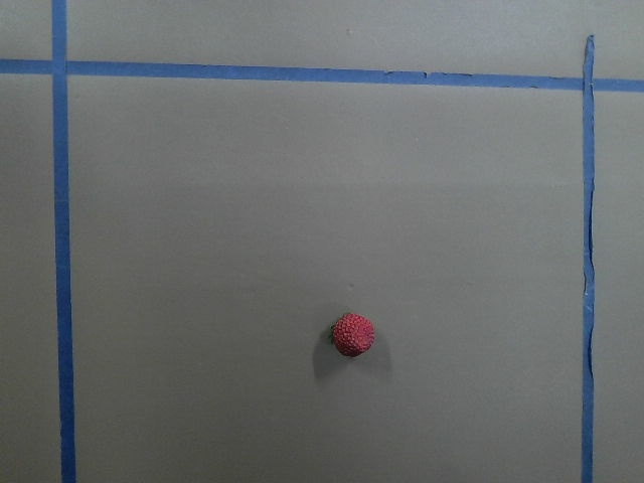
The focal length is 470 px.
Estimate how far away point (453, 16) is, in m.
0.360
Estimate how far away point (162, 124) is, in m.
0.335
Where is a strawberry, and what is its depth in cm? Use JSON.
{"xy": [352, 336], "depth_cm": 32.4}
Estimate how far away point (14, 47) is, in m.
0.322
